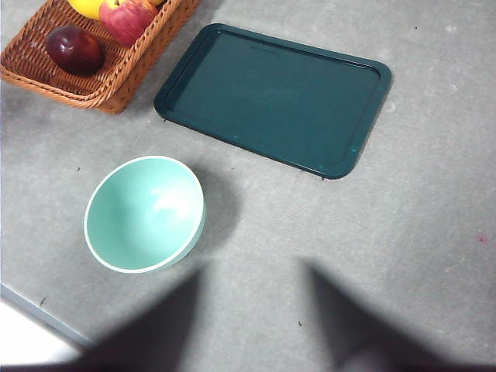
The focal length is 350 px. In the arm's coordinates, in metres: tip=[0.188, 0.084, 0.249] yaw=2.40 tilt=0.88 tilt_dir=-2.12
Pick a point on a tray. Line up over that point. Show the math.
Tray: at (272, 97)
Going straight down, the gripper lands at: (305, 332)
Gap right in the image ≈ -0.025 m
Gap up in the image ≈ 0.269 m
Image right, in the arm's axes = (cos(yaw), sin(yaw)) = (cos(2.40), sin(2.40)) = (-0.737, 0.675)
Image up, in the arm's axes = (-sin(yaw), cos(yaw)) = (-0.675, -0.737)
Move = gap right · image right + gap up · image up = -0.025 · (-0.737, 0.675) + 0.269 · (-0.675, -0.737) = (-0.163, -0.215) m
Target = tip + move = (0.188, 0.084) + (-0.163, -0.215) = (0.025, -0.131) m
Length of the move = √((-0.163)² + (-0.215)²) = 0.270 m
Lined up to begin with (within 0.02 m)? 0.270 ≥ 0.02, so no
